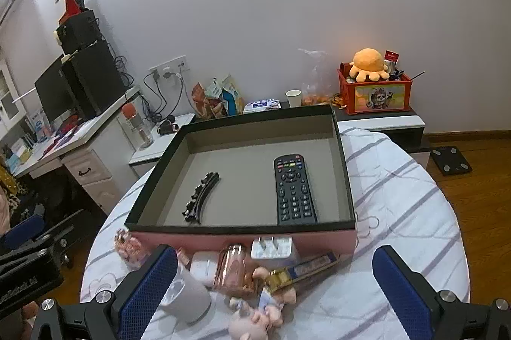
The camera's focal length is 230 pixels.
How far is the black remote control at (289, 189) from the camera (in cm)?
30.0
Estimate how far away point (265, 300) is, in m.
0.193
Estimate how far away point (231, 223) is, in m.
0.300
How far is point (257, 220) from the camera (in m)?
0.296
